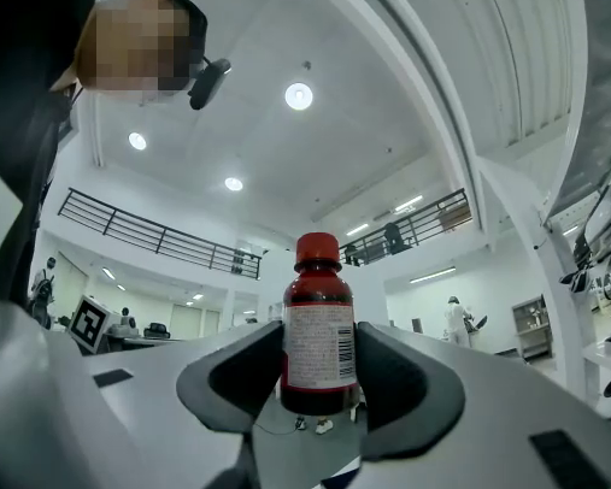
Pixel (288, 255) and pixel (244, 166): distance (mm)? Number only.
3319
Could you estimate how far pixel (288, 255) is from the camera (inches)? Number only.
193.7
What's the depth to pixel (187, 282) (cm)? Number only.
453.3
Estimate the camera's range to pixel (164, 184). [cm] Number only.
532.9
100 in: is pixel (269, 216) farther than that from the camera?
yes
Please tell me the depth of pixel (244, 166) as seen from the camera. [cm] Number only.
559.1
